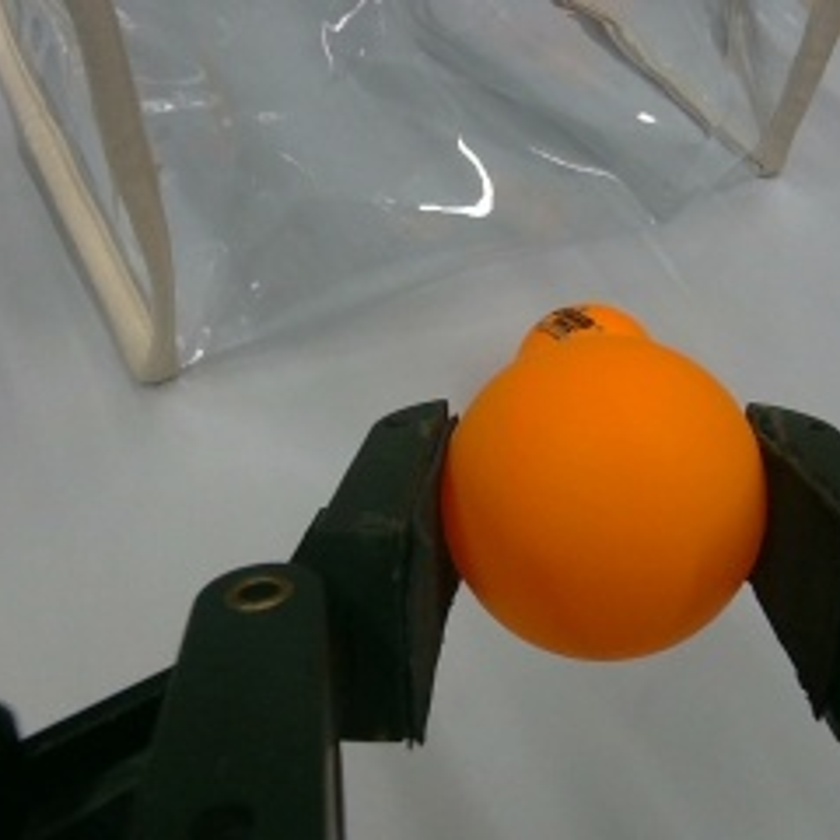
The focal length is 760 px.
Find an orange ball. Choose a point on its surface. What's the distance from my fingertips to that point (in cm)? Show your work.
Where the fingertips would meet: pixel (594, 463), depth: about 11.2 cm
Orange ball: pixel (603, 491), depth: about 7.0 cm
Ahead = object depth - fingertip depth = 7.0 - 11.2 = -4.2 cm
Right of the fingertips: about -0.2 cm
Down from the fingertips: about 0.0 cm
Distance = sqrt(ahead^2 + right^2 + down^2) = sqrt((-4.2)^2 + (-0.2)^2 + 0.0^2) = 4.2 cm
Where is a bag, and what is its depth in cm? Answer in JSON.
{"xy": [295, 152], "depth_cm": 26.1}
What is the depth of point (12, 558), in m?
0.175
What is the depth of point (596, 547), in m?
0.070
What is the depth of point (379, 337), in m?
0.225
